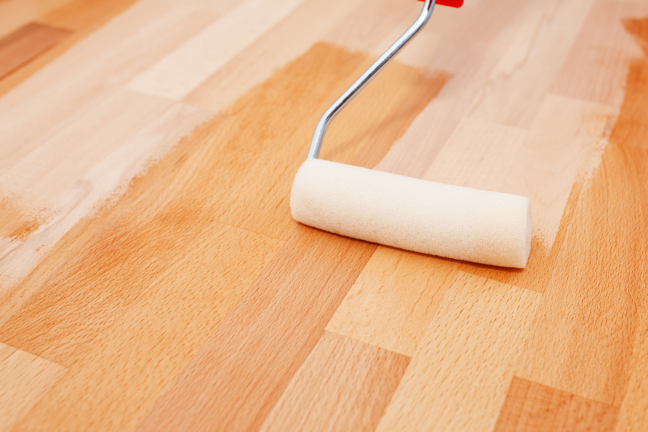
What depth does the camera see the roller sleeve at?
[a] 24.9 in [b] 10.1 in [c] 15.9 in [d] 6.5 in
-> [c]
Can you estimate how long the roller sleeve is?
[a] 4.2 in [b] 2.4 in
-> [a]
